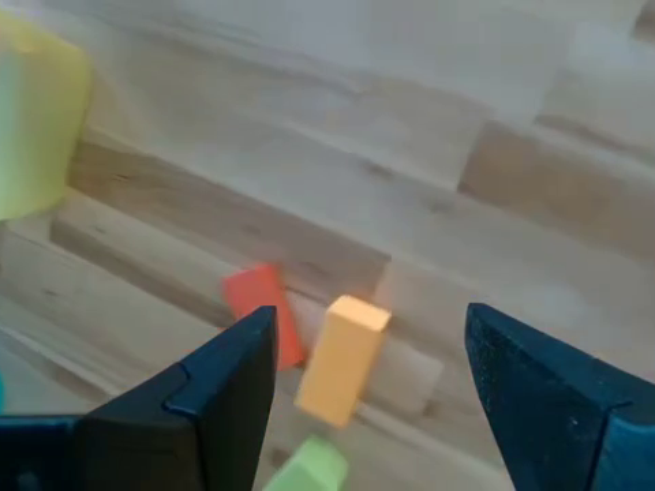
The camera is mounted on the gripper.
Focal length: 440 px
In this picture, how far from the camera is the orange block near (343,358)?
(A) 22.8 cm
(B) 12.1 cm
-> (A) 22.8 cm
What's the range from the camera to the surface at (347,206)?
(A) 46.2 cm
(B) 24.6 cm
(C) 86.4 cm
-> (B) 24.6 cm
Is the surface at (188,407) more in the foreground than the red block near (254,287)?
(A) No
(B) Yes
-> (B) Yes
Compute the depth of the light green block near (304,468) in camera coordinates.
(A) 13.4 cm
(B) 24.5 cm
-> (B) 24.5 cm
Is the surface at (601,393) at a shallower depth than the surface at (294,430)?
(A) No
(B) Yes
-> (B) Yes
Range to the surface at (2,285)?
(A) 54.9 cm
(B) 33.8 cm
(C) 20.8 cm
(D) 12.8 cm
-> (B) 33.8 cm
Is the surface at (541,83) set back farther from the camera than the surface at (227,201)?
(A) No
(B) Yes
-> (A) No
